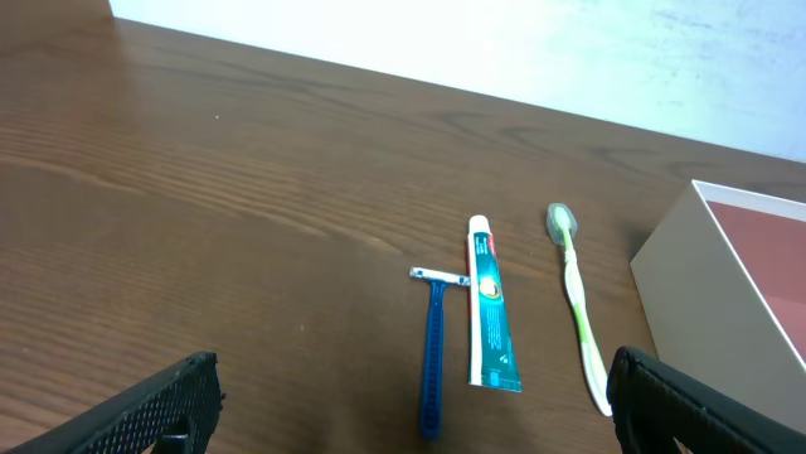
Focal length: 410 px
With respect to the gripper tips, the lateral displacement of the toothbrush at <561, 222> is five inches right.
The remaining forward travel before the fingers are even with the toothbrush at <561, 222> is ten inches.
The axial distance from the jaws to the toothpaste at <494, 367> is five inches.
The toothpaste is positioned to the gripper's right.
